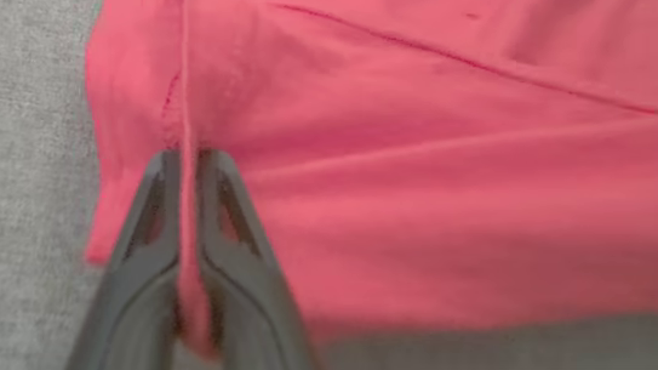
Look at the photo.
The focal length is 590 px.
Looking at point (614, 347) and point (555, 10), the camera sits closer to point (614, 347).
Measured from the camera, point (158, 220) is 8.5 cm away.
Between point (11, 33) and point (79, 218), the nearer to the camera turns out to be point (79, 218).
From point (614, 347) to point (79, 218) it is 15.1 cm.
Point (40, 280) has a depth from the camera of 12.7 cm.
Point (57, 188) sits 14.0 cm from the camera.
